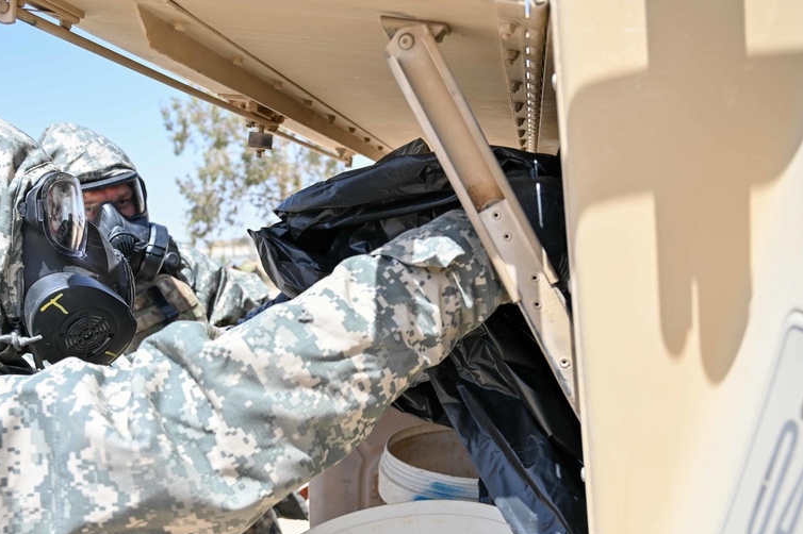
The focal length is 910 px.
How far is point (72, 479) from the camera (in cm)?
109.2
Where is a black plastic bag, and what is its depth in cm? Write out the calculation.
Position in the image: (394, 213)
Opposite edges: (253, 238), (560, 181)
Apparent size = √((560 − 253)² + (238 − 181)²) = 312 px
Real size ≈ 47.3 cm
Depth = focal length × real size ÷ apparent size = 910 × 47.3 ÷ 312 = 138.0 cm
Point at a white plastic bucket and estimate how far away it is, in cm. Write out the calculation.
Position in the image: (426, 466)
Opposite edges: (378, 463), (476, 470)
Apparent size = √((476 − 378)² + (470 − 463)²) = 98 px
Real size ≈ 19.6 cm
Depth = focal length × real size ÷ apparent size = 910 × 19.6 ÷ 98 = 182.0 cm
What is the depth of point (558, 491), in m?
1.270
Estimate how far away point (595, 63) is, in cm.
93.2
